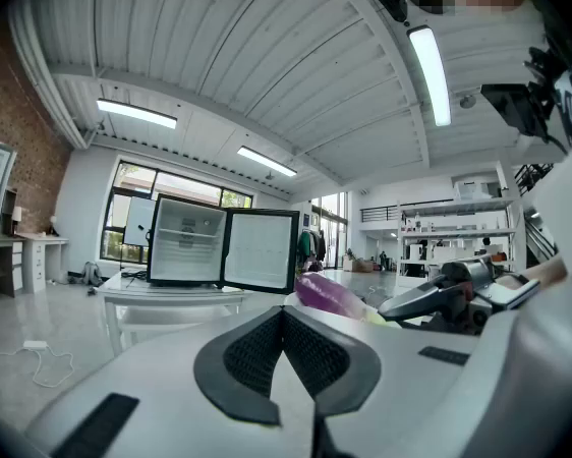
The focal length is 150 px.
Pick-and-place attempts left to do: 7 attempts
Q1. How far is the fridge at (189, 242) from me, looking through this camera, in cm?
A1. Depth: 93 cm.

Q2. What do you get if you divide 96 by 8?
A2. Dividing 96 by 8 gives 12.

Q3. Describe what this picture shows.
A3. A wide-angle view of a bright indoor workspace with a gripper in the foreground, an open appliance on a white table, and shelves and windows further back.

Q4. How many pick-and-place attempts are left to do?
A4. There are 7 attempts left to do.

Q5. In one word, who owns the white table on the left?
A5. Unknown

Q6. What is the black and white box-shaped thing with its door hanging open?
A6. It is a small fridge.

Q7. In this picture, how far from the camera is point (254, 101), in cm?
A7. 169 cm or so.

